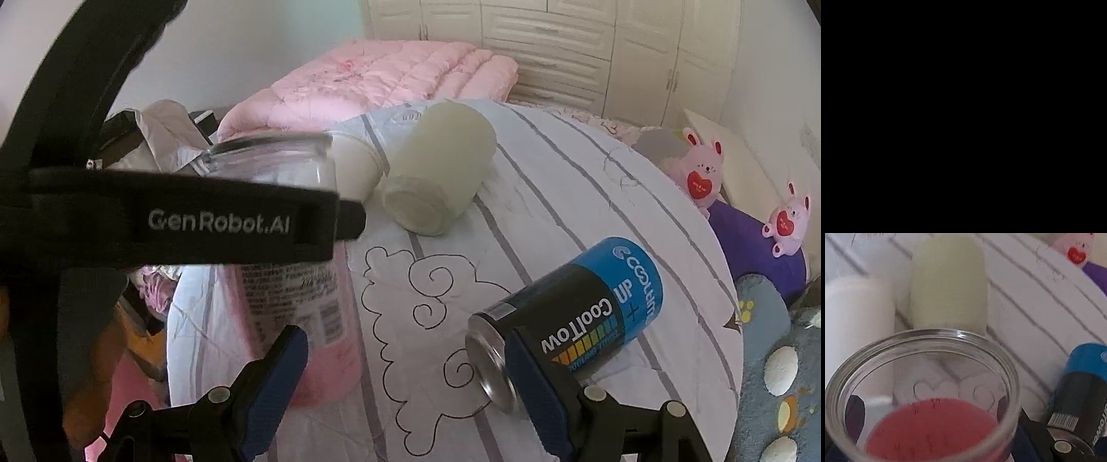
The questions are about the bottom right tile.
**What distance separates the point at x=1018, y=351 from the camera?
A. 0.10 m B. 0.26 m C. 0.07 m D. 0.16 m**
B

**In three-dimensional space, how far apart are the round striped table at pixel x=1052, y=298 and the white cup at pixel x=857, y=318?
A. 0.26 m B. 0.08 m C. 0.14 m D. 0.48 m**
A

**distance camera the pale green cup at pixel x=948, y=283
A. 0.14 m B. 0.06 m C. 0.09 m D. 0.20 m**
D

